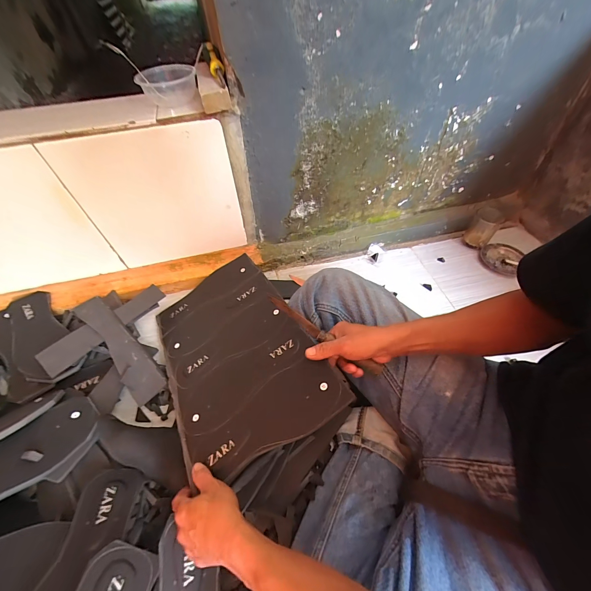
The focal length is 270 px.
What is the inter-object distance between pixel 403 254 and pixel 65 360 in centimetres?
82.0

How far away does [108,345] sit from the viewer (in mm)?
552

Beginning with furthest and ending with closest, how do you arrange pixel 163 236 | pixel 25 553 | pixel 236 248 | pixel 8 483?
pixel 236 248 > pixel 163 236 > pixel 8 483 > pixel 25 553

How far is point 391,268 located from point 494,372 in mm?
380

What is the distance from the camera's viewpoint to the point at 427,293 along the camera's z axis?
68.7 centimetres

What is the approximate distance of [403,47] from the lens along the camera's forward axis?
47.5 cm

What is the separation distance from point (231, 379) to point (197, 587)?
0.256m

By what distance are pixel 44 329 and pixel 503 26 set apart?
42.45 inches

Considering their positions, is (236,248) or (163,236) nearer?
(163,236)

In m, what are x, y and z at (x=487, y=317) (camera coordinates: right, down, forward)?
(0.262, 0.030, 0.374)

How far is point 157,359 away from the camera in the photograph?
0.568m

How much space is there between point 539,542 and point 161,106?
78.1 cm

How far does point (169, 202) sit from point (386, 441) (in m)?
0.610

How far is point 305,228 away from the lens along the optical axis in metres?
0.735

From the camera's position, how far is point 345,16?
0.424 metres

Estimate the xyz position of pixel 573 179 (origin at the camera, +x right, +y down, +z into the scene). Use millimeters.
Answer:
(689, -287, 678)

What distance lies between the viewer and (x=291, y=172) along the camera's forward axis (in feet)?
1.985

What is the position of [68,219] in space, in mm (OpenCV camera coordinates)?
(-462, -154, 556)

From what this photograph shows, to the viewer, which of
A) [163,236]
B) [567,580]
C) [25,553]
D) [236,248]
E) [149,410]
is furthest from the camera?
[236,248]

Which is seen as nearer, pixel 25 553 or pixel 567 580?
pixel 567 580

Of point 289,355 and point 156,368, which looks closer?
point 289,355

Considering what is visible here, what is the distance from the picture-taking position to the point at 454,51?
0.498 metres

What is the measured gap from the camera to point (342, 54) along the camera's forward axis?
1.518 ft
